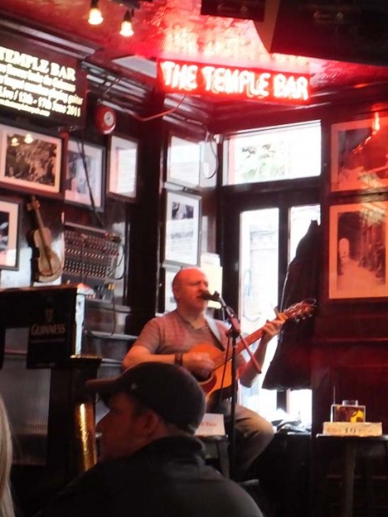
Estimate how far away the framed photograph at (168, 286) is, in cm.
734.4
